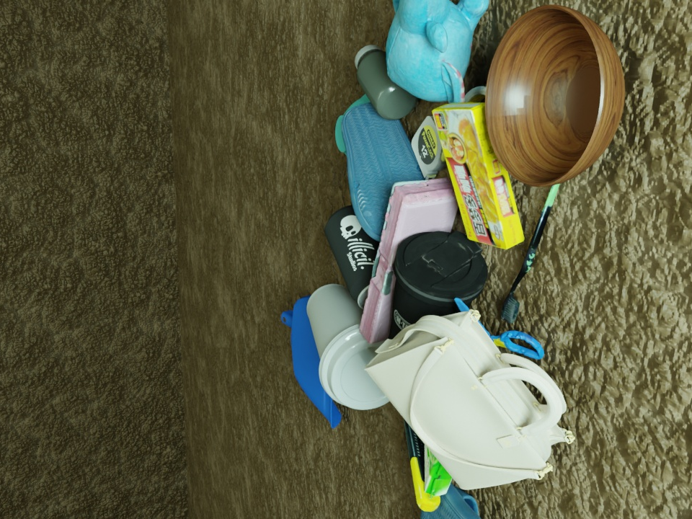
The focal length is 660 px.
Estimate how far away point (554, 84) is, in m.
0.53
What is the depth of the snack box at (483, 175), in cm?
69.2
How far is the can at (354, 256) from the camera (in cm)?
95.5
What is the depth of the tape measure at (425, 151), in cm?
82.2
